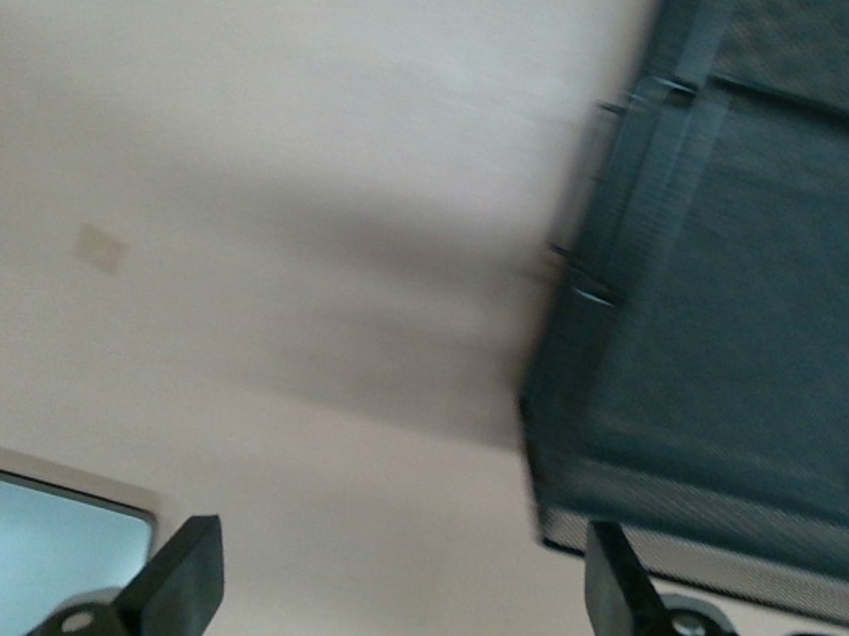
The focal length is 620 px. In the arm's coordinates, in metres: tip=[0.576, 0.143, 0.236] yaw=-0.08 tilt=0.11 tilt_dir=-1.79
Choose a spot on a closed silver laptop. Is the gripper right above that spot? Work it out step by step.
Closed silver laptop: at (23, 537)
Spot straight below the gripper: (435, 317)
Offset right in the picture ~ -0.295 m
Offset up in the picture ~ -0.158 m
Picture right, in the arm's axes = (cos(yaw), sin(yaw)) = (cos(-0.08), sin(-0.08)) = (0.997, -0.080)
Picture up, in the arm's axes = (-sin(yaw), cos(yaw)) = (0.080, 0.997)
Move = offset right * picture right + offset up * picture up = -0.295 * (0.997, -0.080) + (-0.158) * (0.080, 0.997) = (-0.307, -0.134) m
New position = tip + move = (0.576, 0.143) + (-0.307, -0.134) = (0.269, 0.009) m
Distance to move = sqrt((-0.307)**2 + (-0.134)**2) = 0.335 m
Lined up (within 0.02 m)? 0.335 >= 0.02, so no
